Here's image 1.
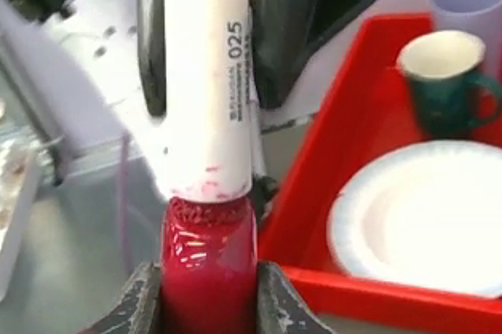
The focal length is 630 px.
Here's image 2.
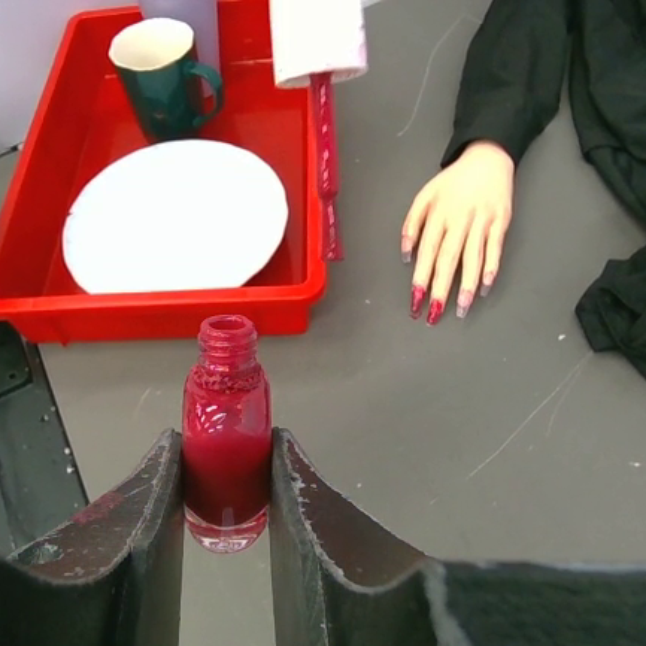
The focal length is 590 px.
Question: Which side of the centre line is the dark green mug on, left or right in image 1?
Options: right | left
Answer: right

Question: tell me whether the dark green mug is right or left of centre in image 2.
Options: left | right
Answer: left

